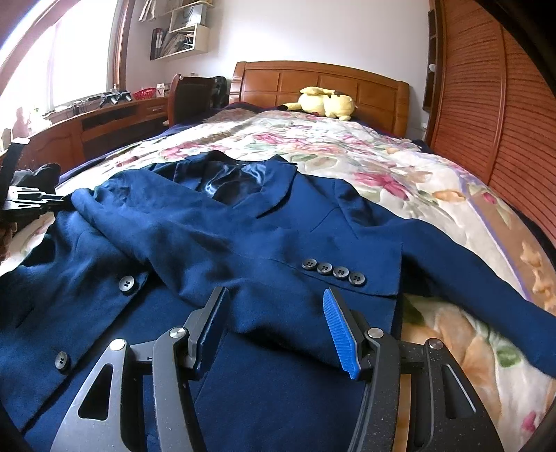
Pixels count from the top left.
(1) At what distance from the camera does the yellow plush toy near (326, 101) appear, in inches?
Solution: 47.1 in.
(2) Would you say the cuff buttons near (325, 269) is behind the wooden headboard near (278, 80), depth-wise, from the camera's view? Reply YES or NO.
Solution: NO.
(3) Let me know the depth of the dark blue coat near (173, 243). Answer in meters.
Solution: 0.147 m.
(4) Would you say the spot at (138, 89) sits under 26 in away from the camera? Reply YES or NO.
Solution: NO.
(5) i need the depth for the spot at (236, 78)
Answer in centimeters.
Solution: 147.8 cm.
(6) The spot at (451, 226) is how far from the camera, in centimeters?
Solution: 22.4 cm.
